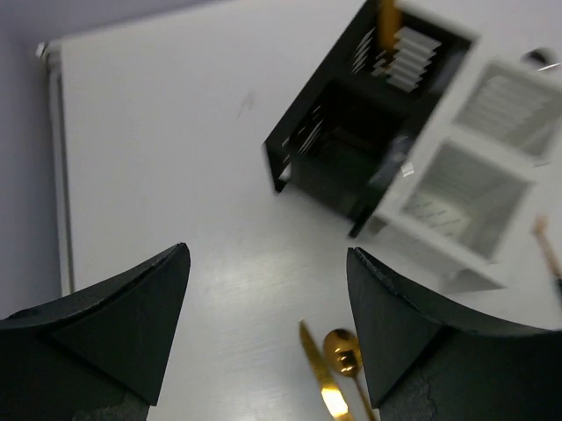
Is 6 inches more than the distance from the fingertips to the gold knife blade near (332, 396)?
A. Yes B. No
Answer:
B
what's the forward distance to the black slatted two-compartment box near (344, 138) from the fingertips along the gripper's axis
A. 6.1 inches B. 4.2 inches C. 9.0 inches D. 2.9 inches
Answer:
C
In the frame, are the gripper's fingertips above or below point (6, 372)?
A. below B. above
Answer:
B
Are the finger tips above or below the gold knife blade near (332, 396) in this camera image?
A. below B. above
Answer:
B
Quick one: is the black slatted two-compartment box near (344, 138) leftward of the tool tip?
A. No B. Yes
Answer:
A
